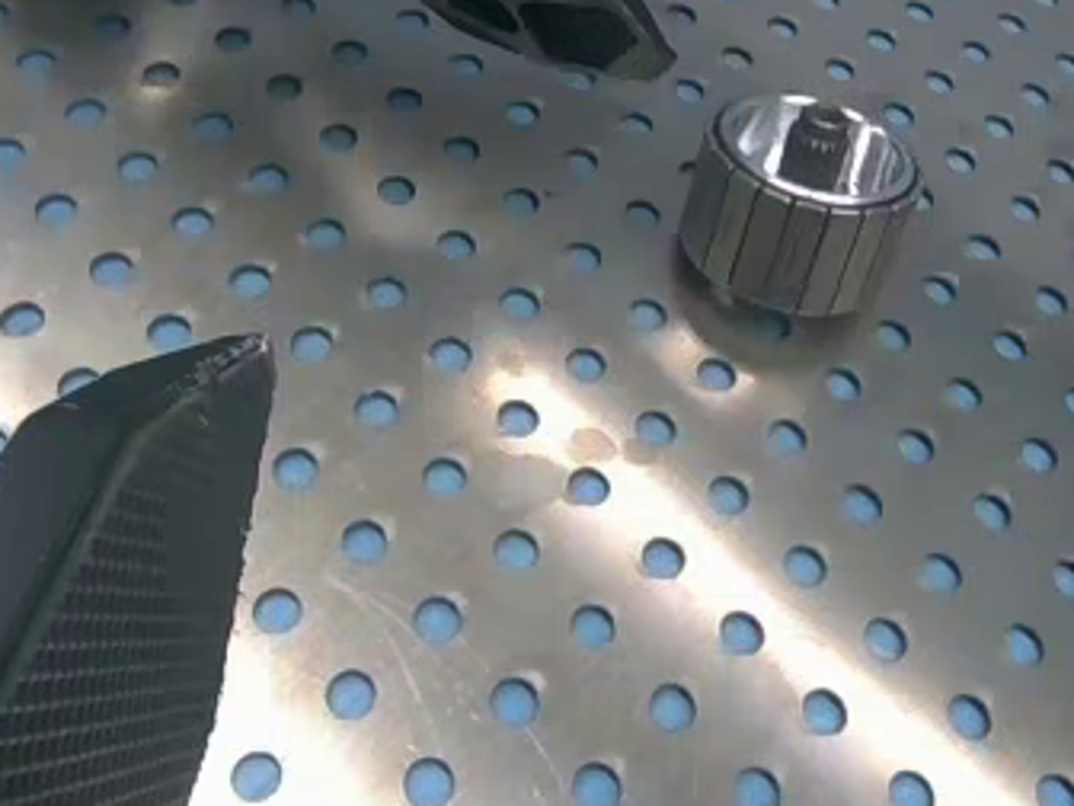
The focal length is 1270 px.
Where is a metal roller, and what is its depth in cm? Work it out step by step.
Pixel: (807, 187)
Opposite edges: (764, 309), (833, 102)
Span in the image = √((833 − 764)² + (309 − 102)²) = 218 px
Real span ≈ 3.9 cm
Depth = focal length × real span / span in the image = 1270 × 3.9 / 218 = 22.7 cm
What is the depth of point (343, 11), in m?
0.258
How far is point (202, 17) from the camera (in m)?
0.250
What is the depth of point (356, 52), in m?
0.252
